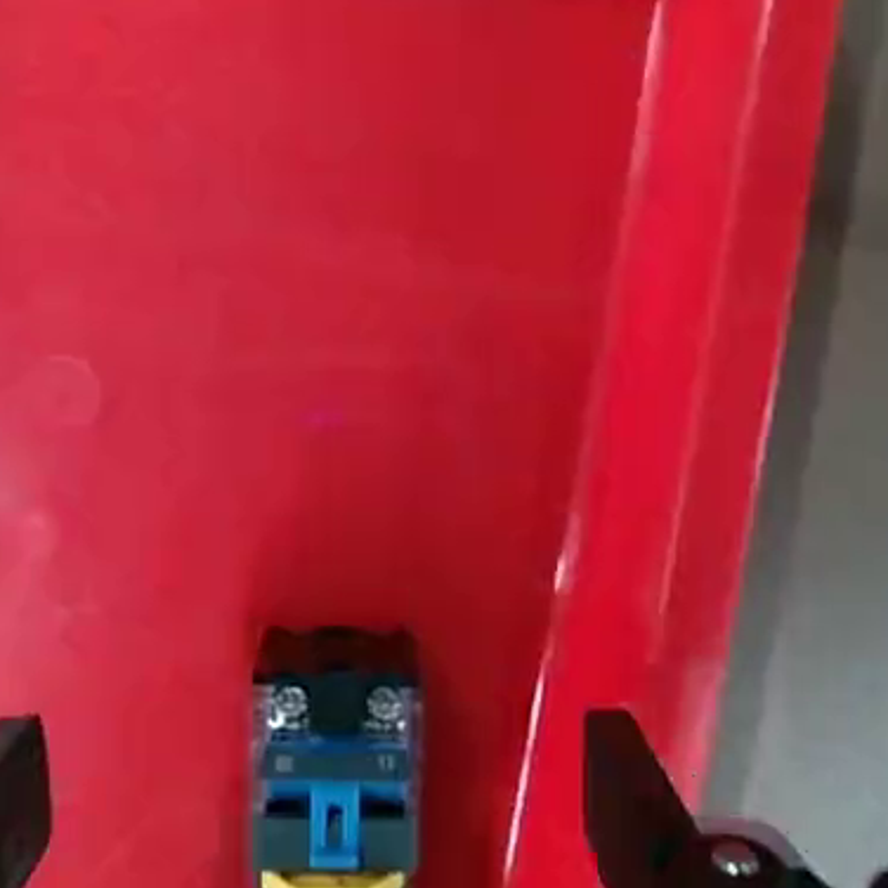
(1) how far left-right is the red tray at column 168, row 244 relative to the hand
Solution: 3.3 centimetres left.
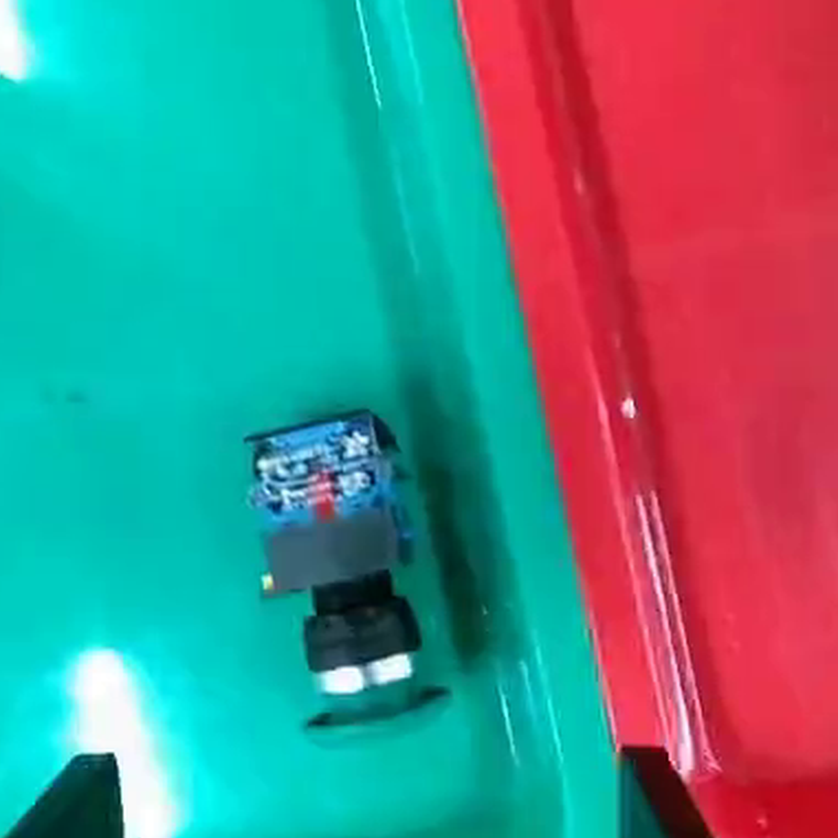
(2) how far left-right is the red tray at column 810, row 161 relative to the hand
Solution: 11.1 centimetres right.
